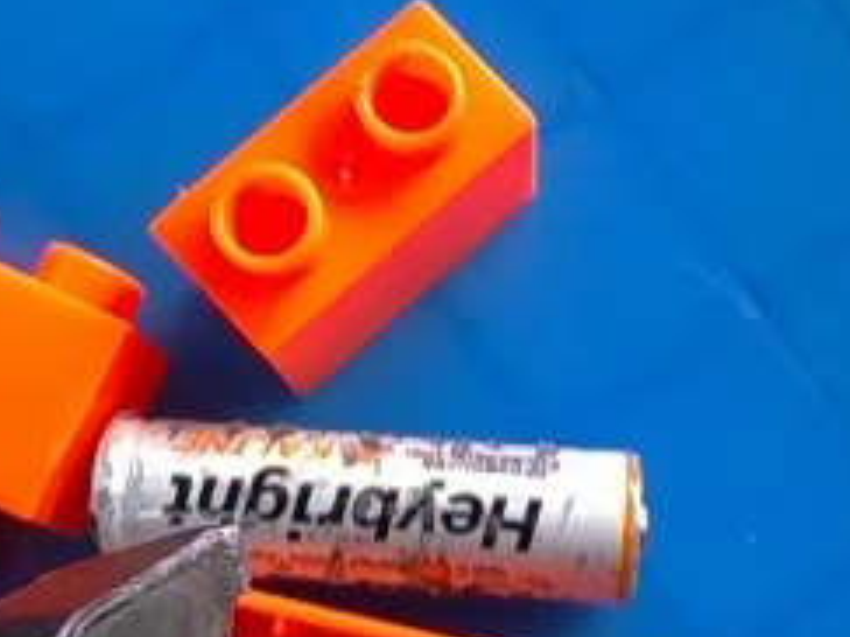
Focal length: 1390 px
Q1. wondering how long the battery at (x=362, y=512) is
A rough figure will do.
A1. 5 centimeters

